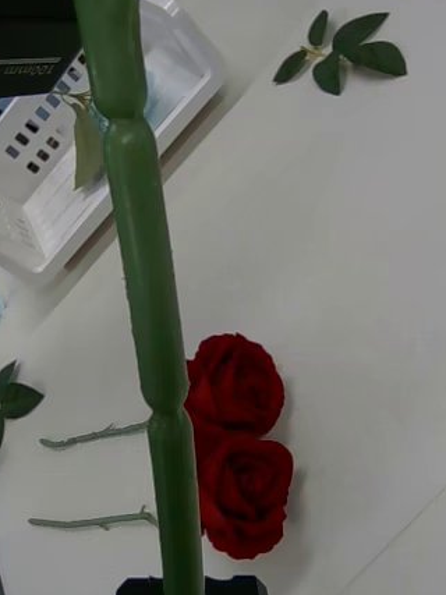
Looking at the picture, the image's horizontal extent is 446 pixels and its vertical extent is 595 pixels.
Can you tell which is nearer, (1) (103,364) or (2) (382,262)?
(2) (382,262)

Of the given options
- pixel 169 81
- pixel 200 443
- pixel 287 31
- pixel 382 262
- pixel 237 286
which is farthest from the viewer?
pixel 169 81

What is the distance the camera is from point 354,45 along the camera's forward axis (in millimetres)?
570

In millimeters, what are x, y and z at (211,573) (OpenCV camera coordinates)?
(-9, 207, 401)

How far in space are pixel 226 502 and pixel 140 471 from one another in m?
0.158

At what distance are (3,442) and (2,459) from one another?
0.82 inches

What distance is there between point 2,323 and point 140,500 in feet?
1.330

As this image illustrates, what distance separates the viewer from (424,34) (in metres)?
0.529

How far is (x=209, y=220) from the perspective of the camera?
59.1cm

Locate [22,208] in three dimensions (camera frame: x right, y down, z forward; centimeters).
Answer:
(-31.7, -14.2, 85.4)

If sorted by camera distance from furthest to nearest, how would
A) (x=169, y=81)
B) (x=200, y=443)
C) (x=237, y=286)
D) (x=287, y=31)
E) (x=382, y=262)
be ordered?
(x=169, y=81)
(x=287, y=31)
(x=237, y=286)
(x=382, y=262)
(x=200, y=443)

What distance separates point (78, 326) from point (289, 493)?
1.157ft

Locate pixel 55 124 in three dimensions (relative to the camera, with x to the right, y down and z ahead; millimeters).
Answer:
(-259, -267, 837)

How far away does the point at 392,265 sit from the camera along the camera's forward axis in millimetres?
436

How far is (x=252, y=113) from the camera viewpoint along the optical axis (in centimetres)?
63.1

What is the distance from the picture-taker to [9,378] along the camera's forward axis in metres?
0.674

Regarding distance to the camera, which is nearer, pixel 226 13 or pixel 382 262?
pixel 382 262

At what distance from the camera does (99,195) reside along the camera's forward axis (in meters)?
0.727

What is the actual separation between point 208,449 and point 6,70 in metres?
0.315

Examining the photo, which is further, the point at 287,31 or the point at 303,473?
the point at 287,31

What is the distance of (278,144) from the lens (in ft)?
1.911

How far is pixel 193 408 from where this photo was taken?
411 millimetres

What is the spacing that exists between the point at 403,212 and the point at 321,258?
74 millimetres
